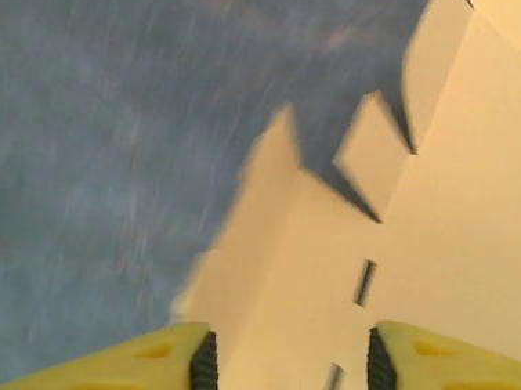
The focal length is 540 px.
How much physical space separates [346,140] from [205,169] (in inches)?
3.25

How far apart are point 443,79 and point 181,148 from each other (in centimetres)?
16.5

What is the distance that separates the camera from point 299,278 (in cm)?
28.2

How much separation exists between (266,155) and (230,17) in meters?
0.093

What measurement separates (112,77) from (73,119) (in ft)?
0.107

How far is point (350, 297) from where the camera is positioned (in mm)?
282

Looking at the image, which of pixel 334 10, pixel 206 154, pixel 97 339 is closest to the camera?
pixel 97 339

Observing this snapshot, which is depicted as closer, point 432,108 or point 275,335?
point 275,335

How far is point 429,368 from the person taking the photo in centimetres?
7.3

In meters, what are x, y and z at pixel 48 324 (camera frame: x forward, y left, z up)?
(0.270, 0.101, -0.061)

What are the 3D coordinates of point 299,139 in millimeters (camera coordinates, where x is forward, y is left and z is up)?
(307, -22, 32)

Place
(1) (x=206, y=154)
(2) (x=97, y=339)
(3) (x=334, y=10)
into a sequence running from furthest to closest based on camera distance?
(3) (x=334, y=10)
(1) (x=206, y=154)
(2) (x=97, y=339)

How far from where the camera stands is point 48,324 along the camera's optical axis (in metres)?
0.270

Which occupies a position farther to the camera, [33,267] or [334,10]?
[334,10]

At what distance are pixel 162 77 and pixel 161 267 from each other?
0.107 meters

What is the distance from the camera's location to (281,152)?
301 millimetres

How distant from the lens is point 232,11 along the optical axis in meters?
0.324

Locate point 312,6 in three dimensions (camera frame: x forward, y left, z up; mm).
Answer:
(331, -32, 119)

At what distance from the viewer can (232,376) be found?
0.876 ft

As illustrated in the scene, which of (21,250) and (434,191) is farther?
(434,191)

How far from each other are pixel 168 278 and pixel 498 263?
6.98 inches

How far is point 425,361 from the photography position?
75mm

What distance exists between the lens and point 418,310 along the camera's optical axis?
0.284 meters
